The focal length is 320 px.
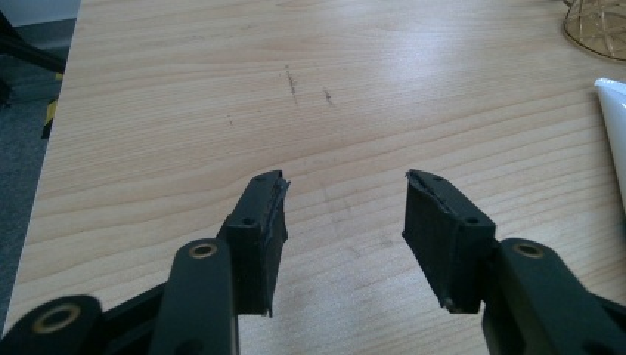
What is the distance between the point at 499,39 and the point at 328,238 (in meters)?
0.21

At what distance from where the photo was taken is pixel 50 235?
0.16m

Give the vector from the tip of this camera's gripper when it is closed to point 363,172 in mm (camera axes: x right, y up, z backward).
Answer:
(18, 5, -64)

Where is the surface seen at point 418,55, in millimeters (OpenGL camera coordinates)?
(76, 89, -232)

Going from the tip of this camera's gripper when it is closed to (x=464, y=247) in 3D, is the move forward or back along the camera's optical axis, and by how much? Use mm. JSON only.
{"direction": "back", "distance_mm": 38}

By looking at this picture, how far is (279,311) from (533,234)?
12.6 cm

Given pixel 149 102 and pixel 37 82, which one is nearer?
pixel 149 102

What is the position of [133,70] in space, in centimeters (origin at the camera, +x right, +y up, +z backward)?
(-12.7, 7.6, -22.6)

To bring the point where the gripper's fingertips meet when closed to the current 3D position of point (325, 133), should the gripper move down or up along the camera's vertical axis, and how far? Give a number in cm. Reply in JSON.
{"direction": "up", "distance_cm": 2.8}

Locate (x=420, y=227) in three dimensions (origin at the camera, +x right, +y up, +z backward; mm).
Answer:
(32, -15, -95)

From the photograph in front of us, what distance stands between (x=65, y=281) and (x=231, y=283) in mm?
132

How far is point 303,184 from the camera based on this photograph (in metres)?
0.17

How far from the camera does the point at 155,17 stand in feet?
0.86

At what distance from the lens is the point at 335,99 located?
207 millimetres

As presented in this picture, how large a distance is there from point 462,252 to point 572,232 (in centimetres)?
12.2

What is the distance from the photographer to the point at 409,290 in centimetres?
14.1

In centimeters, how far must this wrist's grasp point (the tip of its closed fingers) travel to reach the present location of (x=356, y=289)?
5.6

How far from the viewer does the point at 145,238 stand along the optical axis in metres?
0.16

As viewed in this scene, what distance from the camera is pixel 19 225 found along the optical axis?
877 mm

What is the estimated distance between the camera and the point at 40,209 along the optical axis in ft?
0.54

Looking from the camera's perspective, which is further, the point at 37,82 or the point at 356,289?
the point at 37,82

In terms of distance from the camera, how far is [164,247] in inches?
6.03

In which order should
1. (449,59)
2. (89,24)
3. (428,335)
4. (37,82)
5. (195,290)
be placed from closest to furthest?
(195,290), (428,335), (449,59), (89,24), (37,82)

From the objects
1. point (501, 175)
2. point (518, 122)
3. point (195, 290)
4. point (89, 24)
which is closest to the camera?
point (195, 290)

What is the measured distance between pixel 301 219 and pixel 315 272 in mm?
28

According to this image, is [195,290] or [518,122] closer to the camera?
[195,290]

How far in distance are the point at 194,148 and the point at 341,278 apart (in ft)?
0.36
